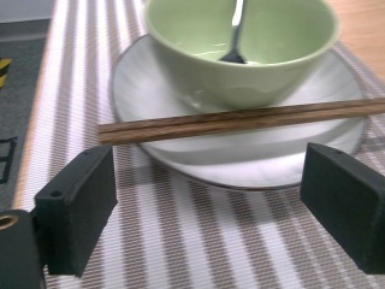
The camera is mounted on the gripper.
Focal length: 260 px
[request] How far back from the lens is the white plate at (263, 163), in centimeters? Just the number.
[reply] 17.5
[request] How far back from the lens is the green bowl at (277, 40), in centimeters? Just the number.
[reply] 21.0
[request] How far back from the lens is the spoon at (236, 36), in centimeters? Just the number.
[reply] 20.0
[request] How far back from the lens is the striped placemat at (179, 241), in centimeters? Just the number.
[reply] 14.9
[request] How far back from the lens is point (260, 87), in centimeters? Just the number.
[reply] 14.5
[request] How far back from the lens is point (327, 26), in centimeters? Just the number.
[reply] 16.4
